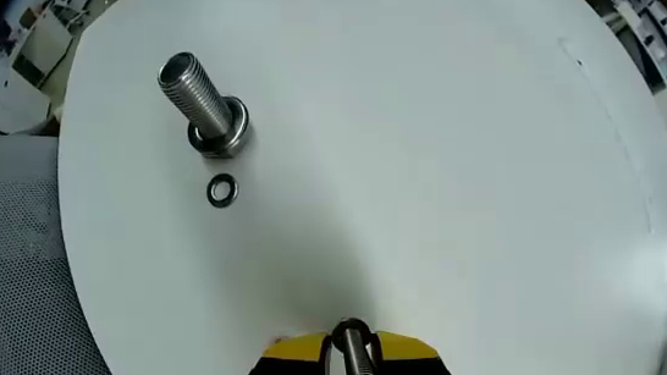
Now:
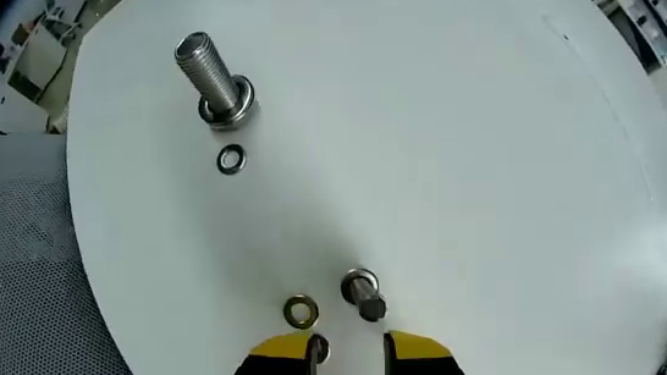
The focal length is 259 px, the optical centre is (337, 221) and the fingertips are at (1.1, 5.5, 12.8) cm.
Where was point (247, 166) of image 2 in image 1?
[239, 197]
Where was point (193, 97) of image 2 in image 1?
[183, 120]
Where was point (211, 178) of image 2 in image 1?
[202, 210]
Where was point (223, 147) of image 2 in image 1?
[213, 176]
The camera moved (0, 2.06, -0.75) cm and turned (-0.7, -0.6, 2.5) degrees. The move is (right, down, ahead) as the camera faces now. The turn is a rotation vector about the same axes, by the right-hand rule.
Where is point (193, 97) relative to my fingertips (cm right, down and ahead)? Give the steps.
Same point in image 1: (183, 120)
Lens distortion: too large to triangulate
Depth: about 15.2 cm
Right of the camera: about -10.5 cm
Down from the camera: about -9.1 cm
From the fingertips = (right, down, depth) - fingertips = (-10.5, -9.1, 15.2) - (1.1, 5.5, 12.8) = (-11.6, -14.6, 2.4) cm
Between the fingers? no
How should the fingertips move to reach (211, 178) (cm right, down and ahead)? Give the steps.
Same point in image 1: (202, 210)
Lens distortion: large, but it mostly cancels out here
With the camera's turn undone = (202, 210) rotated by (0.7, 0.6, -2.5) degrees = (205, 213)
Disparity in y = 213 - 178 = 35 px
Pixels from centre = 213 - 221 = -8 px
Depth = (focal length * move down - pixels from centre * move ahead) / disparity = (259 * 2.06 - (-8) * (-0.75)) / 35 = (533.54 - 6) / 35 = 527.54 / 35 = 15.1 cm
Right of the camera: about -8.1 cm
Down from the camera: about -2.7 cm
From the fingertips = (right, down, depth) - fingertips = (-8.1, -2.7, 15.1) - (1.1, 5.5, 12.8) = (-9.2, -8.2, 2.3) cm
Between the fingers? no
